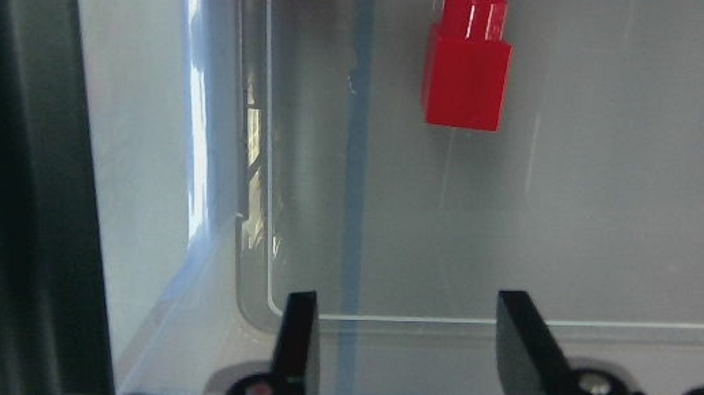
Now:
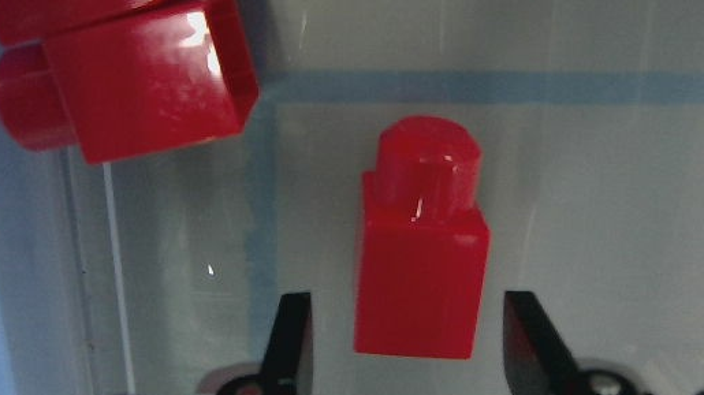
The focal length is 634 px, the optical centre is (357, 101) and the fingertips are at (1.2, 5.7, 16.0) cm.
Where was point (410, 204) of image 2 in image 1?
[464, 28]
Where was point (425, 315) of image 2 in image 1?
[469, 99]
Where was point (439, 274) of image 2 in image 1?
[479, 71]
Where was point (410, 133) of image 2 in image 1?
out of view
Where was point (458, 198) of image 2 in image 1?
[493, 26]
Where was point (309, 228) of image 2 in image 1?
[392, 64]
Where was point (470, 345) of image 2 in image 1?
[496, 121]
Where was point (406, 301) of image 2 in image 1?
[459, 89]
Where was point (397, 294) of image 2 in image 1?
[453, 84]
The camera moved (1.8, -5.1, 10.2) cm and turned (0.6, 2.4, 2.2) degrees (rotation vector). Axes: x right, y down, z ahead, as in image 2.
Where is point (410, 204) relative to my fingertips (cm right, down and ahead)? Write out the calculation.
In image 1: (464, 28)
Lens distortion: small
With the camera's turn undone = (464, 28) rotated by (-0.6, -2.4, -2.2) degrees = (434, 32)
Parallax in y = 32 - 204 = -172 px
Pixels from centre = 32 - 101 = -69 px
Depth = (focal length × move down - pixels from centre × move ahead) / parallax = (634 × (-5.1) - (-69) × 10.2) / (-172) = (-3233.4 - (-703.8)) / (-172) = -2529.6 / (-172) = 14.7 cm
Right of the camera = (x - centre x) × depth / focal length = (410 - 357) × 14.7 / 634 = 1.2 cm
Down from the camera = (y - centre y) × depth / focal length = (204 - 101) × 14.7 / 634 = 2.4 cm
From the fingertips = (right, down, depth) - fingertips = (1.2, 2.4, 14.7) - (1.2, 5.7, 16.0) = (0.0, -3.3, -1.3) cm
Between the fingers? no
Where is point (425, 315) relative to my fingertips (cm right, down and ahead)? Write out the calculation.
In image 1: (469, 99)
Lens distortion: small
With the camera's turn undone = (469, 99) rotated by (-0.6, -2.4, -2.2) degrees = (442, 102)
Parallax in y = 102 - 315 = -213 px
Pixels from centre = 102 - 101 = 1 px
Depth = (focal length × move down - pixels from centre × move ahead) / parallax = (634 × (-5.1) - 1 × 10.2) / (-213) = (-3233.4 - 10.2) / (-213) = -3243.6 / (-213) = 15.2 cm
Right of the camera = (x - centre x) × depth / focal length = (425 - 357) × 15.2 / 634 = 1.6 cm
Down from the camera = (y - centre y) × depth / focal length = (315 - 101) × 15.2 / 634 = 5.1 cm
From the fingertips = (right, down, depth) - fingertips = (1.6, 5.1, 15.2) - (1.2, 5.7, 16.0) = (0.4, -0.6, -0.8) cm
Between the fingers? yes
